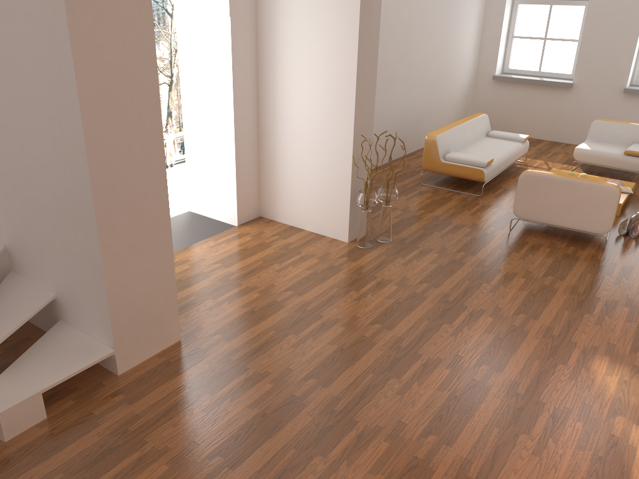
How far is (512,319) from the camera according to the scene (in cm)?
413

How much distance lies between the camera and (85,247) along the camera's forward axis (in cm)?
315

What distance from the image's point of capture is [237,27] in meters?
4.99

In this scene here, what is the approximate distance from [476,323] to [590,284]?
4.31ft

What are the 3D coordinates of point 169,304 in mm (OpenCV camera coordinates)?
(-975, 420, 3595)

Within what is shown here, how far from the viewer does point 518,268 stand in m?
4.93

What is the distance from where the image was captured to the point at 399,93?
25.6 feet

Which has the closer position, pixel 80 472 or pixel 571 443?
pixel 80 472

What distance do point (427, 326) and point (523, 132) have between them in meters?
6.99

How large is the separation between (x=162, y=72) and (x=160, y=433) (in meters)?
5.27

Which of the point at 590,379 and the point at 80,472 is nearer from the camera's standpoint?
the point at 80,472

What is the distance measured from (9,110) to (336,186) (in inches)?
112

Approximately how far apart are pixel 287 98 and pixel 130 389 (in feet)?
10.1

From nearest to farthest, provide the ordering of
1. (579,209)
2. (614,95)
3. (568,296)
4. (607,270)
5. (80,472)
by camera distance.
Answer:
(80,472), (568,296), (607,270), (579,209), (614,95)

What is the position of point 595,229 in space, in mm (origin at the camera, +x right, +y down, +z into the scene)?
(2628, -98, 5267)

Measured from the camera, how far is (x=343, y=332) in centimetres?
390

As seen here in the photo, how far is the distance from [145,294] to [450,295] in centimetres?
236

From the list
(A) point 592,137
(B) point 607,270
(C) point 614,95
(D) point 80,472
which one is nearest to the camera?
(D) point 80,472

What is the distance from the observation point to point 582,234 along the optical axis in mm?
5698

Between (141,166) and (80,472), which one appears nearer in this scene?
(80,472)

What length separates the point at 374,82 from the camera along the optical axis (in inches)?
197

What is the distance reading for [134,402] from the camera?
3.17m

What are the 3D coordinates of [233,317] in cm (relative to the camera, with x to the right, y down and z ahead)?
(-63, 57, 404)
